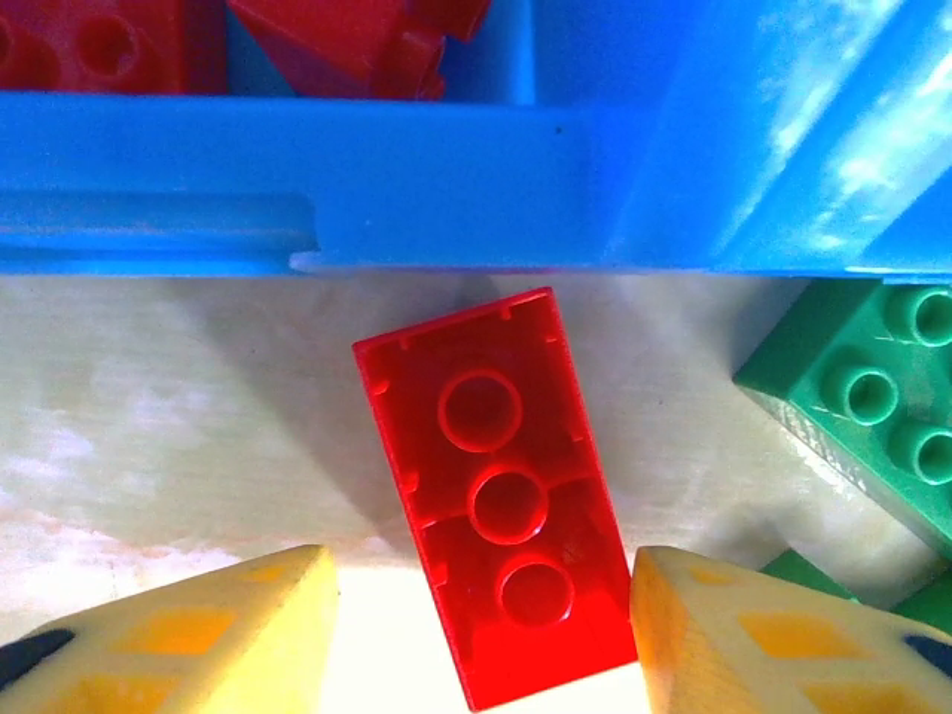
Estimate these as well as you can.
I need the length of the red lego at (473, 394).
2.4 inches

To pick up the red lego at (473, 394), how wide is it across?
1.2 inches

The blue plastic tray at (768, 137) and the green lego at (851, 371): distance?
2.7 inches

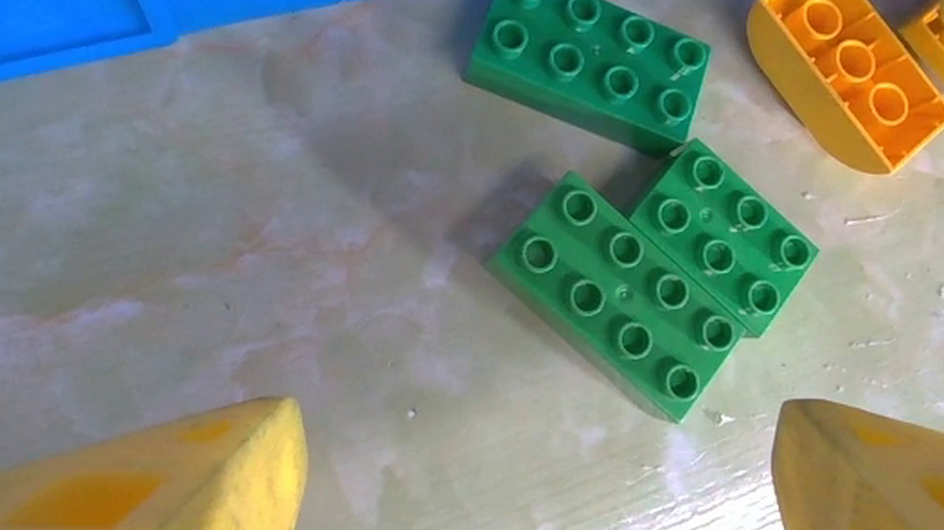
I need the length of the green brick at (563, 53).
2.4 inches

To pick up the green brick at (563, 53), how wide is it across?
1.4 inches

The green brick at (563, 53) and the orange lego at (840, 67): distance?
3.4 inches

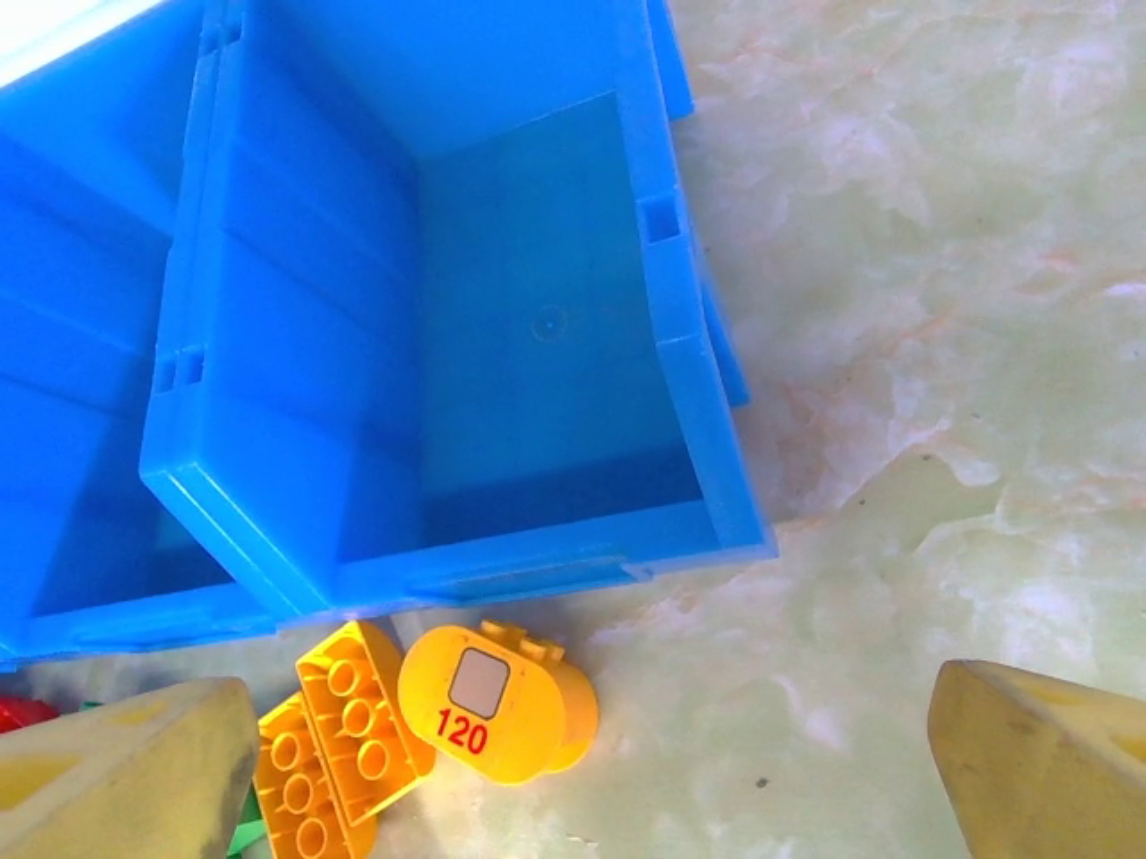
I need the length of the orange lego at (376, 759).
2.5 inches

